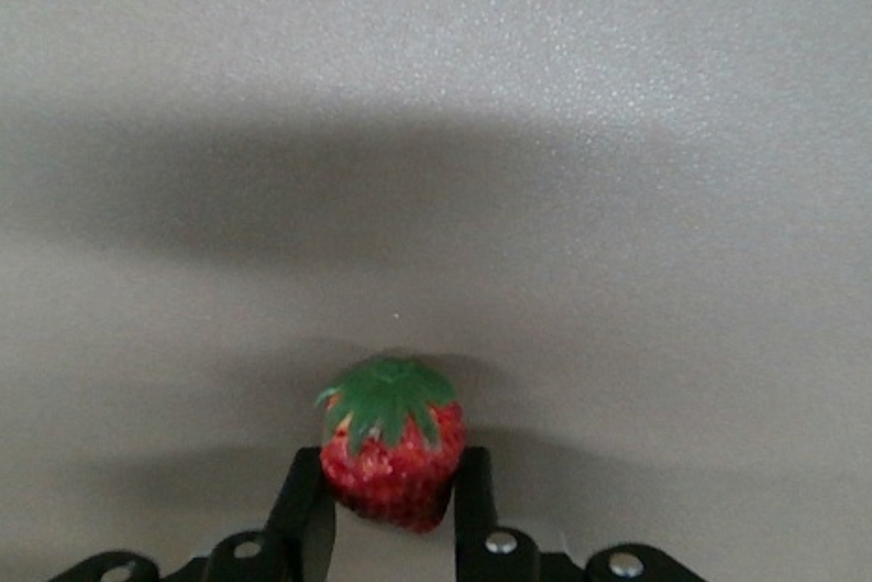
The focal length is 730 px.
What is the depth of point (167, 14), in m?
0.140
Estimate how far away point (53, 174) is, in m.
0.145
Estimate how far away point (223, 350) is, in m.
0.150
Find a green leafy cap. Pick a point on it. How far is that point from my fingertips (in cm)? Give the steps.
Where the fingertips would meet: pixel (393, 493), depth ≈ 16.4 cm
Green leafy cap: pixel (380, 393), depth ≈ 14.3 cm
Ahead = object depth − fingertip depth = 14.3 − 16.4 = -2.1 cm
Right of the fingertips ≈ -0.1 cm
Down from the fingertips ≈ -2.7 cm
Straight-line distance = √(ahead² + right² + down²) = √((-2.1)² + (-0.1)² + (-2.7)²) = 3.4 cm
